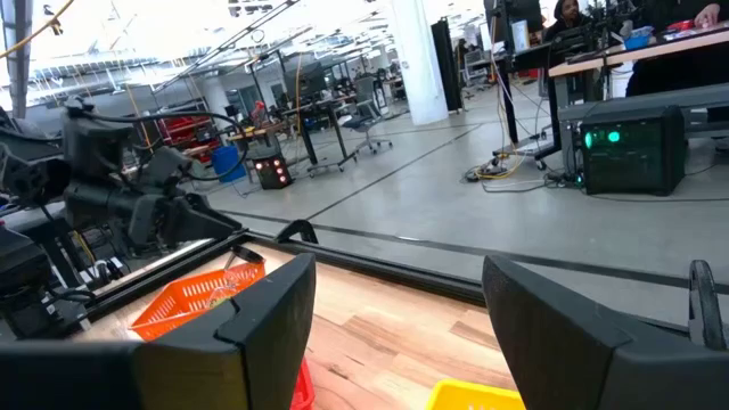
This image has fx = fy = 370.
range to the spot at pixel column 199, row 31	5.16m
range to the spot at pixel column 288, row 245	0.68m
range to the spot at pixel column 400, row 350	0.37m
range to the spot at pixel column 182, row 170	0.49m
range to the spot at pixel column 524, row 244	2.22m
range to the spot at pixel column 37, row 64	4.50m
